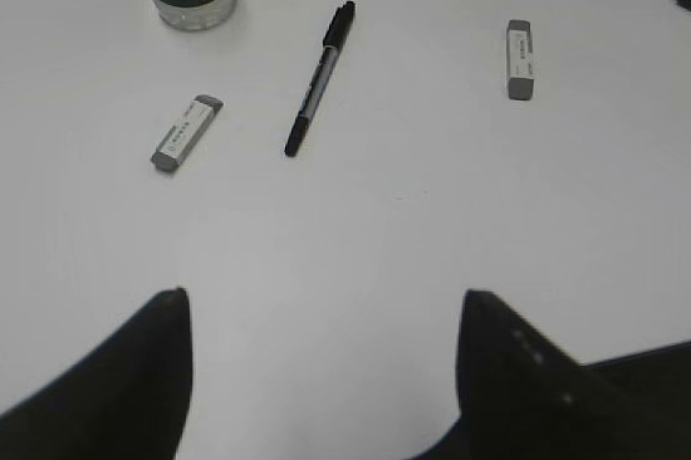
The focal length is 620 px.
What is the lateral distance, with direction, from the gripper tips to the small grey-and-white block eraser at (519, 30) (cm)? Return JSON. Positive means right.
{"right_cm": 14.4}
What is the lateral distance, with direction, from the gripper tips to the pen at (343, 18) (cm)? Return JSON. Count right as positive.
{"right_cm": 2.0}
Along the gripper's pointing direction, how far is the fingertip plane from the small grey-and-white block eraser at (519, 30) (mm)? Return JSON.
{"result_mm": 346}
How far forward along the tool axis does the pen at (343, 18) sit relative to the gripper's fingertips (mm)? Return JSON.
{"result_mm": 357}
